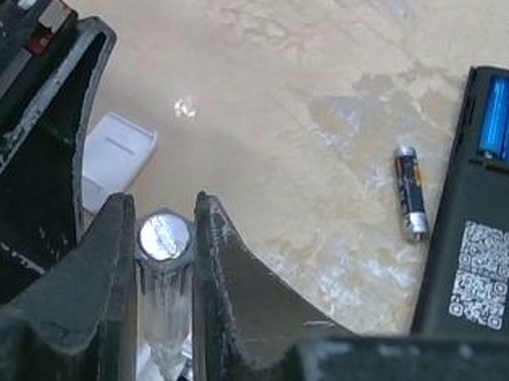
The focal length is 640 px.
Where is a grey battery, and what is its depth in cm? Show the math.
Pixel: (411, 192)
Opposite edges: (403, 146), (417, 241)
Size in pixels = √((417 - 403)² + (241 - 146)²) = 96 px
Real size ≈ 4.3 cm
Depth = focal length × real size / size in pixels = 640 × 4.3 / 96 = 28.7 cm
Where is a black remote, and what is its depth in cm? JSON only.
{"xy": [482, 254], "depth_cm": 24.6}
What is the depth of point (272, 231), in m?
0.28
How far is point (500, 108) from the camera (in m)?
0.28
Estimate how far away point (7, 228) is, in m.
0.20
